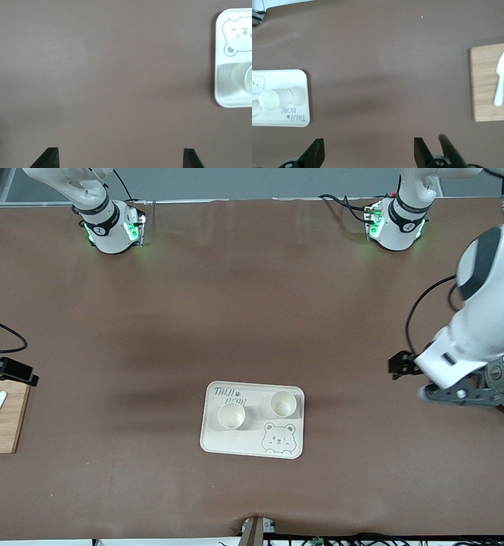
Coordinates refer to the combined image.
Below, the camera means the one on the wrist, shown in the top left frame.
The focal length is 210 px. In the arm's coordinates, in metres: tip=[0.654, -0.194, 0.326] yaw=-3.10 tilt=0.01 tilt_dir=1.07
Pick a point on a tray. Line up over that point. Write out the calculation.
Tray: pixel (220, 77)
Going straight down, the gripper lands at: (130, 92)
Gap right in the image ~ 0.209 m
Gap up in the image ~ 0.032 m
Image right, in the arm's axes = (cos(yaw), sin(yaw)) = (cos(-3.10), sin(-3.10)) = (-0.999, -0.042)
Image up, in the arm's axes = (-sin(yaw), cos(yaw)) = (0.042, -0.999)
Move = gap right * image right + gap up * image up = 0.209 * (-0.999, -0.042) + 0.032 * (0.042, -0.999) = (-0.207, -0.041) m
New position = tip + move = (0.654, -0.194) + (-0.207, -0.041) = (0.447, -0.235) m
Distance to move = sqrt((-0.207)**2 + (-0.041)**2) = 0.211 m
Lined up before the move (within 0.02 m)? 0.211 >= 0.02, so no
